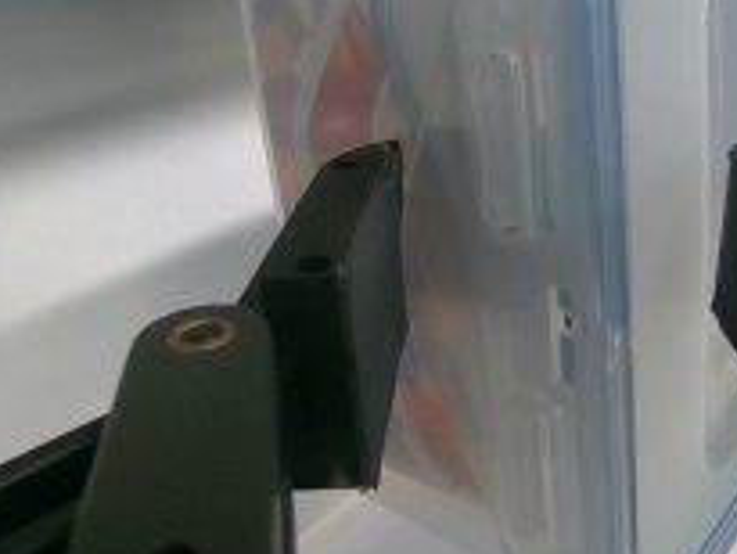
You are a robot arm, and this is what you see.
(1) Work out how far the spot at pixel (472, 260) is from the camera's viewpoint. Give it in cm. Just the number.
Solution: 10.7
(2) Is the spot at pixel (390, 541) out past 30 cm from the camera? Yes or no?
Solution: No.
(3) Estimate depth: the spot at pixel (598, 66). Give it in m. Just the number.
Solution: 0.085
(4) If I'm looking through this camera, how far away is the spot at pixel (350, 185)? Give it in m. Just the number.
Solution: 0.098
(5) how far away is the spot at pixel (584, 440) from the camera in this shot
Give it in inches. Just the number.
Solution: 4.0
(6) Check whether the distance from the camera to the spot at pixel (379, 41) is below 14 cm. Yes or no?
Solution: Yes.
